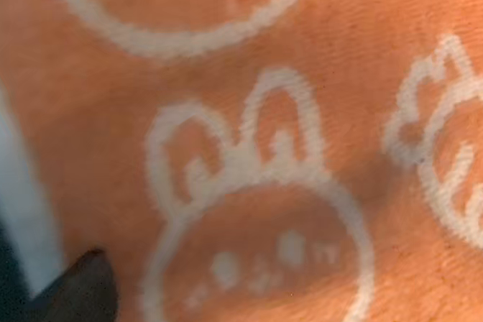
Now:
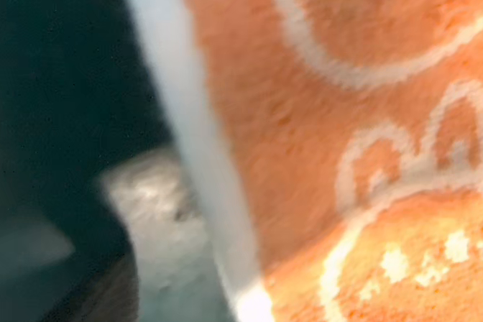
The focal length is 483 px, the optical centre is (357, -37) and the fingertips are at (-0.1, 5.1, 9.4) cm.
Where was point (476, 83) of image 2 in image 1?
[290, 70]
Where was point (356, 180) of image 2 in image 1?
[170, 167]
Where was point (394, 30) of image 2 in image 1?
out of view
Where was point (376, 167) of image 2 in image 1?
[192, 154]
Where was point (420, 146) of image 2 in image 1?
[239, 135]
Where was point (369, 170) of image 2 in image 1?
[185, 157]
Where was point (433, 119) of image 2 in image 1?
[250, 106]
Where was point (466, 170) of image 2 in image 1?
[293, 164]
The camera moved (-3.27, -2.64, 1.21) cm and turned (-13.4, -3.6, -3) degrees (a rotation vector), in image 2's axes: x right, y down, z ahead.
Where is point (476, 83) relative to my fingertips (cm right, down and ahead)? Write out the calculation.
Match in image 1: (290, 70)
Lens distortion: small
Corrected for the turn = (290, 70) rotated by (13.4, 3.6, 3) degrees = (320, -48)
Disparity in x = 320 - 476 = -156 px
Pixels from centre = 320 - 357 = -37 px
Depth = (focal length * move right - pixels from centre * move ahead) / disparity = (483 * (-3.27) - (-37) * 1.21) / (-156) = (-1579.41 - (-44.77)) / (-156) = -1534.64 / (-156) = 9.8 cm
Right of the camera: about 2.4 cm
Down from the camera: about 2.3 cm
Offset = (right, down, depth) - fingertips = (2.4, 2.3, 9.8) - (-0.1, 5.1, 9.4) = (2.5, -2.8, 0.4) cm
Is that point where the fingertips would close? no
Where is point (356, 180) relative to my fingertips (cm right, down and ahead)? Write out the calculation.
Match in image 1: (170, 167)
Lens distortion: small
Corrected for the turn = (170, 167) rotated by (13.4, 3.6, 3) degrees = (208, 33)
Disparity in x = 208 - 356 = -148 px
Pixels from centre = 208 - 357 = -149 px
Depth = (focal length * move right - pixels from centre * move ahead) / disparity = (483 * (-3.27) - (-149) * 1.21) / (-148) = (-1579.41 - (-180.29)) / (-148) = -1399.12 / (-148) = 9.5 cm
Right of the camera: about 0.0 cm
Down from the camera: about 4.0 cm
Offset = (right, down, depth) - fingertips = (0.0, 4.0, 9.5) - (-0.1, 5.1, 9.4) = (0.1, -1.1, 0.1) cm
Is that point where the fingertips would close? maybe
